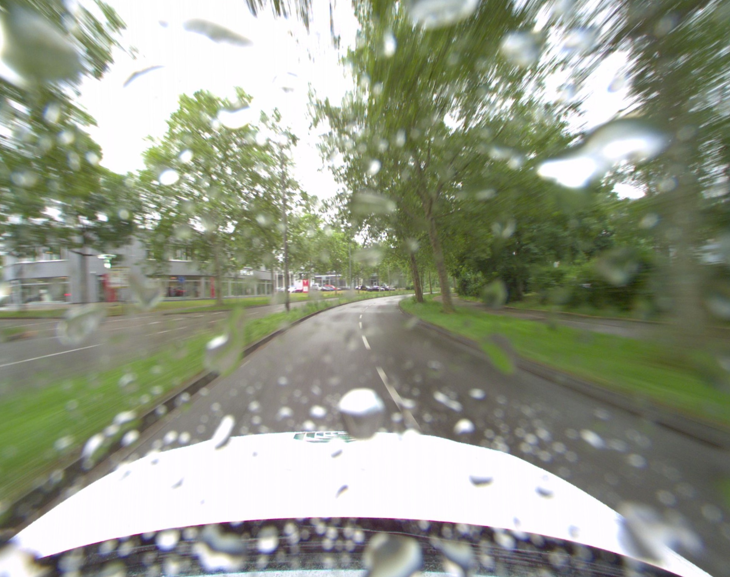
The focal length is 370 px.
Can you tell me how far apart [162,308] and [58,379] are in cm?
2969

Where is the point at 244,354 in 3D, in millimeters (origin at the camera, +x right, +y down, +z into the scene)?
(-2824, 1510, 8319)

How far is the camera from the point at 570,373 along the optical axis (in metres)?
6.68

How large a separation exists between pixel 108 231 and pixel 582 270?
94.0 feet

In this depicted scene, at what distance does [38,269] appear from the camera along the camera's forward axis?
37051mm

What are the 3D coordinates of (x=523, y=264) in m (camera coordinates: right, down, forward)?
(11.17, -1.71, 28.55)

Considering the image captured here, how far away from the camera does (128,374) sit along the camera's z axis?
4.63 m

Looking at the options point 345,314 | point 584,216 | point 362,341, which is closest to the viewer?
point 362,341

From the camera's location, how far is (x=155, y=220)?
89.8 ft

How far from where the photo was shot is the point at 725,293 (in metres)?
14.2

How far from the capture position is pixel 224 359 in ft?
23.0

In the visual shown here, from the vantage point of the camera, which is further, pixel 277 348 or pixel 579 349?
pixel 277 348

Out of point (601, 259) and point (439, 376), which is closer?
point (439, 376)

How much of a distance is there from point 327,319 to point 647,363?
582 inches

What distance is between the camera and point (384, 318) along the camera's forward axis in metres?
20.6

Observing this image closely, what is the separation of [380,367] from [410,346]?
3.17 meters

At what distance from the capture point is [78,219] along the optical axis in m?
29.4

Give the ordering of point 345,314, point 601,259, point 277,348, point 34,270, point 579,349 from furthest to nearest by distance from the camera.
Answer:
point 34,270
point 345,314
point 601,259
point 277,348
point 579,349

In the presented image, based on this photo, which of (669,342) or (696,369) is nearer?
(696,369)

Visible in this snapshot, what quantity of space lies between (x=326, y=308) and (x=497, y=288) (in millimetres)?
15057

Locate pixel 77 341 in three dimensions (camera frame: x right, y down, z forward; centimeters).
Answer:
(-863, 156, 1017)

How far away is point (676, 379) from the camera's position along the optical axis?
18.6ft

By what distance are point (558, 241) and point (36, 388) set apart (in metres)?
30.2
